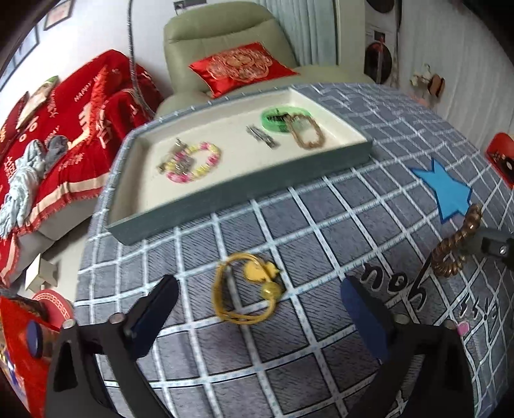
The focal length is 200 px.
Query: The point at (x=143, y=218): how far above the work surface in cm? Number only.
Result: 2.5
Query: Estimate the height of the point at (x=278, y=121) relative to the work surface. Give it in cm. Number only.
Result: 1.7
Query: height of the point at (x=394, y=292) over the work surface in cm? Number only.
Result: 0.0
